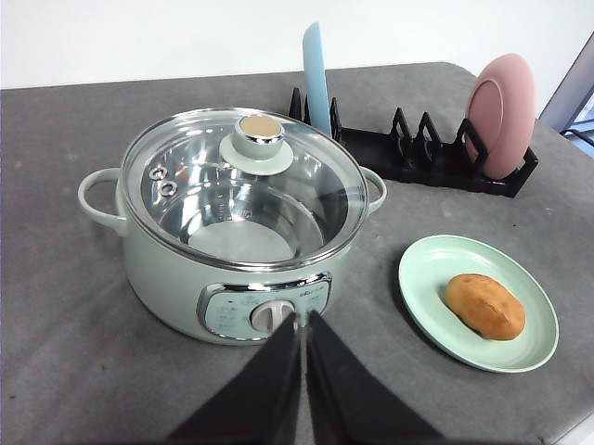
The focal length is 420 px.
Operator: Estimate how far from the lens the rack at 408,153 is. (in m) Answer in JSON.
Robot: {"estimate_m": 0.689}
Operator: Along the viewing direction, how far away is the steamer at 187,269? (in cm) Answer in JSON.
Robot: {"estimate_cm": 34.3}
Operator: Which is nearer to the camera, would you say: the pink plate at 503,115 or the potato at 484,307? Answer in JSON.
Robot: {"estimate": "potato"}
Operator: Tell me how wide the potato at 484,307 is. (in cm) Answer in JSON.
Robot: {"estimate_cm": 6.4}
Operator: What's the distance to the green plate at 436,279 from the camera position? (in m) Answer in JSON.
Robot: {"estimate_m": 0.568}
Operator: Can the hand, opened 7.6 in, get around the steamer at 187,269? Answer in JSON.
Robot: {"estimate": false}
